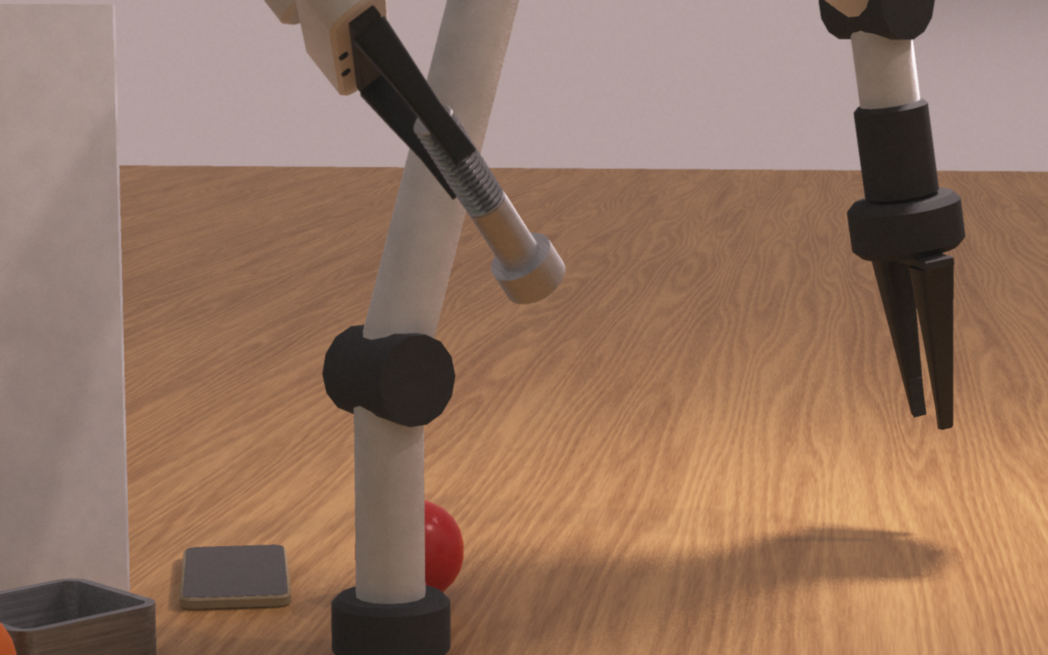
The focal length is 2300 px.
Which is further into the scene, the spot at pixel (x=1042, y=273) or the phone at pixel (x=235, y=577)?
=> The spot at pixel (x=1042, y=273).
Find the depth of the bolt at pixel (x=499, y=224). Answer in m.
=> 1.05 m.
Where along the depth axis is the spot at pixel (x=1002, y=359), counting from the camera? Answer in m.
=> 2.49 m.
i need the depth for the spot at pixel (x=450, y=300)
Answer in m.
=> 3.01 m.
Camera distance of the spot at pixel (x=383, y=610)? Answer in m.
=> 1.30 m.
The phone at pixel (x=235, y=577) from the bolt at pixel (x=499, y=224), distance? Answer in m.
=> 0.51 m.
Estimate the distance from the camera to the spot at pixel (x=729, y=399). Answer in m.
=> 2.23 m.
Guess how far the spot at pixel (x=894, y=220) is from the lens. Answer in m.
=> 1.55 m.
